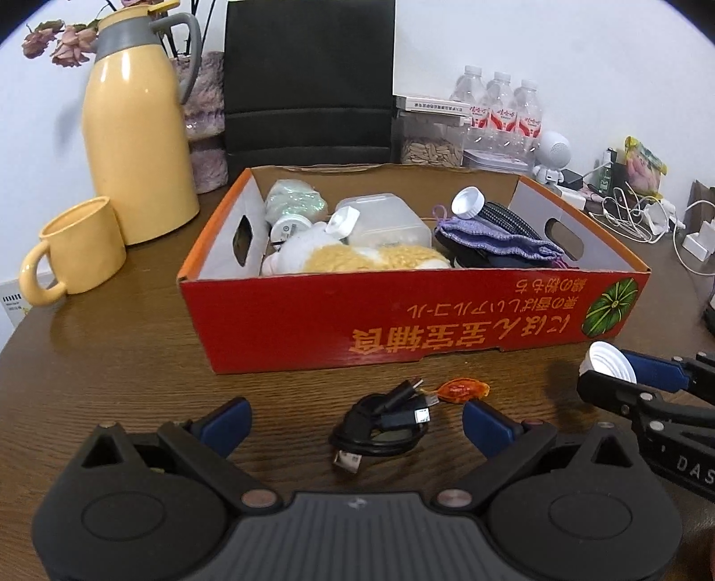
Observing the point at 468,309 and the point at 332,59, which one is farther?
the point at 332,59

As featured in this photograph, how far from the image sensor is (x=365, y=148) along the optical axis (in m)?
0.458

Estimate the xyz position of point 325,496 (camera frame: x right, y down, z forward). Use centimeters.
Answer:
(-0.7, 3.5, 6.0)

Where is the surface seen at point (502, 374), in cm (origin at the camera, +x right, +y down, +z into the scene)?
(9.4, 3.4, 20.2)

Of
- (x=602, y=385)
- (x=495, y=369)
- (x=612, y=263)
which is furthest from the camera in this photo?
(x=612, y=263)

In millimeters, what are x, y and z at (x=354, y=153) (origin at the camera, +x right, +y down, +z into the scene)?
(-7, -259, 462)

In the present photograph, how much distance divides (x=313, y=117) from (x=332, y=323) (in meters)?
0.398

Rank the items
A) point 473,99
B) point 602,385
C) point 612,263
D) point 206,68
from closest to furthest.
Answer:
1. point 602,385
2. point 612,263
3. point 206,68
4. point 473,99

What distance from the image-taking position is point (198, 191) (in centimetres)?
47.0

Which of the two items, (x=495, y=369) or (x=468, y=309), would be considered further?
(x=495, y=369)

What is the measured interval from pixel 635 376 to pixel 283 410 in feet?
0.730

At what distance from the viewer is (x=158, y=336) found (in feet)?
0.727

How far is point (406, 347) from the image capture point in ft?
0.646

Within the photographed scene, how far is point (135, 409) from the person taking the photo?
17.1 centimetres

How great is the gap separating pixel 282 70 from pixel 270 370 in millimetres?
439

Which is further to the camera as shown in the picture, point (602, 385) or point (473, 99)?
point (473, 99)

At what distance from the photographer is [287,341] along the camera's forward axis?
0.595 feet

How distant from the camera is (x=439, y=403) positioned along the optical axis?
18.5 cm

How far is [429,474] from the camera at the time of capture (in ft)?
0.499

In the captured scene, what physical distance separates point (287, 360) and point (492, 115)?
575mm

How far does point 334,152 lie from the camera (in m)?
0.459

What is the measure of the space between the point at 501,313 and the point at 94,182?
0.452 meters

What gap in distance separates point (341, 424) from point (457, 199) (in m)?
0.219
